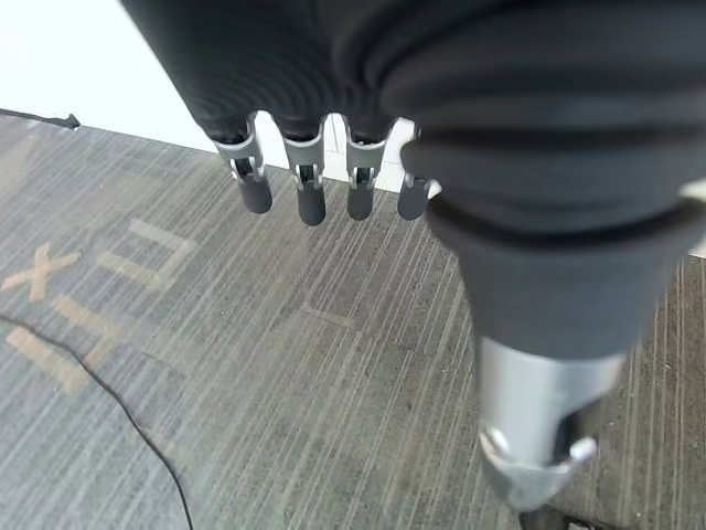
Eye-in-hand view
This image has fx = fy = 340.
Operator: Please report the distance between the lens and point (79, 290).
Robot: about 879 mm
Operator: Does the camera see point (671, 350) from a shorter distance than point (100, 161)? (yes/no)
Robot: yes
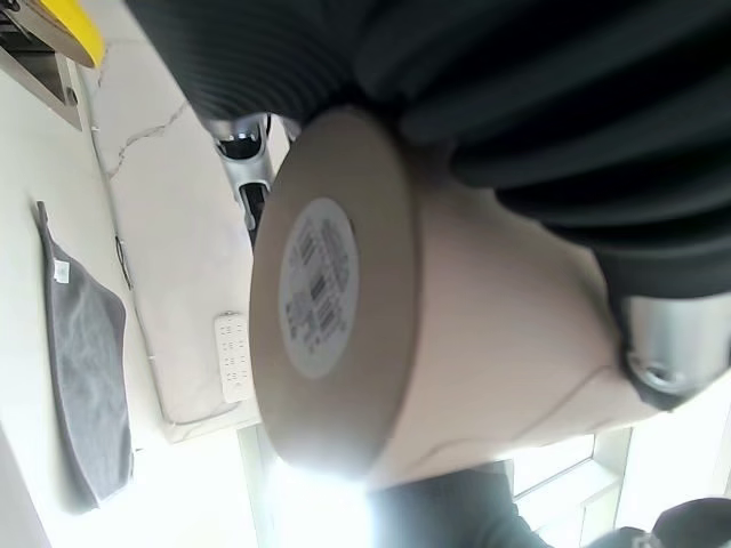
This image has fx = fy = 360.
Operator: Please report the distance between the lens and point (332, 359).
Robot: about 82 mm
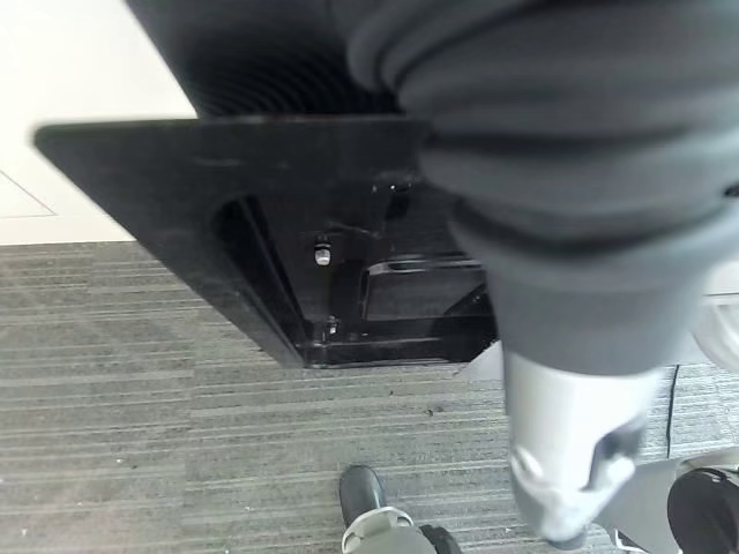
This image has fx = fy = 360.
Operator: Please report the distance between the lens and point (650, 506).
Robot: about 349 mm
